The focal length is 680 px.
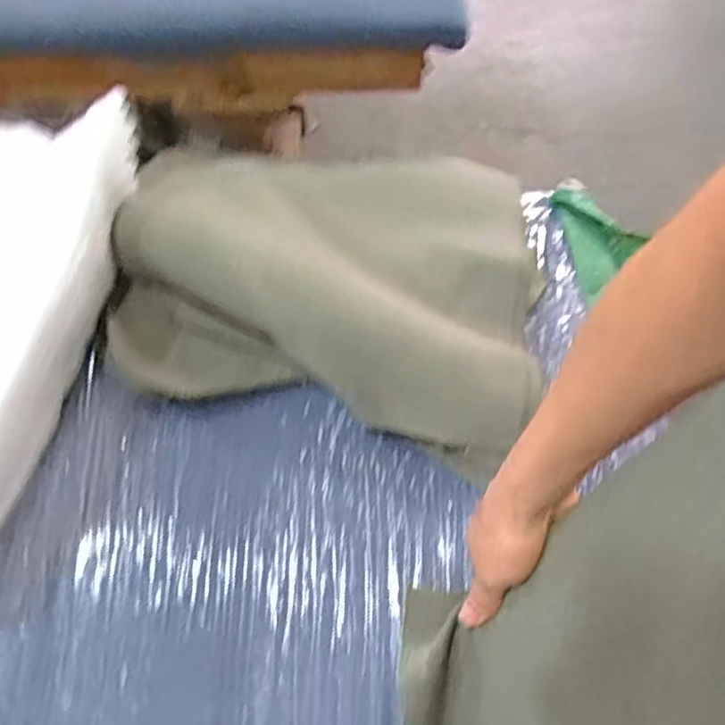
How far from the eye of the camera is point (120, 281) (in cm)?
72.5

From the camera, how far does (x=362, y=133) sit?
77.92 inches

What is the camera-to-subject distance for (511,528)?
1.548 ft

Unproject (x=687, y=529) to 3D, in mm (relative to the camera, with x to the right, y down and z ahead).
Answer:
(171, 88, 357)

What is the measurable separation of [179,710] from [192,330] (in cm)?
36.1

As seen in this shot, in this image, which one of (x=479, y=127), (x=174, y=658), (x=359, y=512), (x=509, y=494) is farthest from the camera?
(x=479, y=127)

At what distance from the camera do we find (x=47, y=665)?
0.548 meters

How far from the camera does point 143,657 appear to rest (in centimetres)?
55.0

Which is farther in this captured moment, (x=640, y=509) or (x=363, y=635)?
(x=363, y=635)

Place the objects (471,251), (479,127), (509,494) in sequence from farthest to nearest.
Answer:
(479,127), (471,251), (509,494)

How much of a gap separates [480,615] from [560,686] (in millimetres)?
96

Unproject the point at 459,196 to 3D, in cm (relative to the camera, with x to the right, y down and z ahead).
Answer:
(12.0, -20.6, 84.0)

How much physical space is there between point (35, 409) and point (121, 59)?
0.598 meters

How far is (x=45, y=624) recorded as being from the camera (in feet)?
1.858

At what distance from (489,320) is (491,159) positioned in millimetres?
1433

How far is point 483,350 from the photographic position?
66.8cm

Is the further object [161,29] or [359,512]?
[161,29]

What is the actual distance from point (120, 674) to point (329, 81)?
808mm

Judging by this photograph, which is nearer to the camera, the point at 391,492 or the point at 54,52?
the point at 391,492

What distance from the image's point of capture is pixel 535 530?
46.8 cm

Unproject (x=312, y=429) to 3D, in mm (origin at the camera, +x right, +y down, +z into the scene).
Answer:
(-49, 67, 675)

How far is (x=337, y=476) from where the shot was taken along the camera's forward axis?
651mm

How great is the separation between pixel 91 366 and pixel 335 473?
276mm
